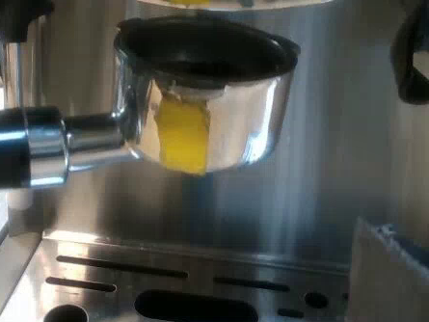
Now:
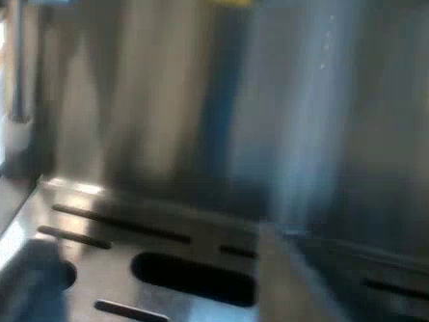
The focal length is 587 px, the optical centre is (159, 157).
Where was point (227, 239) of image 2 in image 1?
[220, 271]
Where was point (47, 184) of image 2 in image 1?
[50, 238]
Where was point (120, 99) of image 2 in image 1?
hidden
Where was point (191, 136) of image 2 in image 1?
[177, 180]
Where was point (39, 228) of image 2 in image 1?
[46, 280]
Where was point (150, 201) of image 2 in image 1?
[147, 244]
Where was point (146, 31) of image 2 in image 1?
hidden
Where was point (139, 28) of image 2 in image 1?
hidden
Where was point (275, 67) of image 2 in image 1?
hidden
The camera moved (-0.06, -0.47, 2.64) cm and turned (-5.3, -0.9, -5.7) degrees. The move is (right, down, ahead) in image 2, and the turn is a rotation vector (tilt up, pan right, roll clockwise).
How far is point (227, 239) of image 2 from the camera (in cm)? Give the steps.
Match in image 1: (220, 271)
Lens distortion: small
Without the rotation = (220, 271) rotated by (5.3, 0.9, 5.7) degrees = (220, 222)
Disparity in y = 222 - 239 = -17 px
Pixels from centre = 222 - 157 = 65 px
Depth = (focal length * move down - pixels from centre * move ahead) / disparity = (587 * (-0.47) - 65 * 2.64) / (-17) = (-275.89 - 171.6) / (-17) = -447.49 / (-17) = 26.3 cm
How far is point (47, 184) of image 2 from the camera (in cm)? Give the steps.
Match in image 1: (50, 238)
Lens distortion: small
Without the rotation = (50, 238) rotated by (5.3, 0.9, 5.7) degrees = (56, 173)
Disparity in y = 173 - 184 = -11 px
Pixels from centre = 173 - 157 = 16 px
Depth = (focal length * move down - pixels from centre * move ahead) / disparity = (587 * (-0.47) - 16 * 2.64) / (-11) = (-275.89 - 42.24) / (-11) = -318.13 / (-11) = 28.9 cm
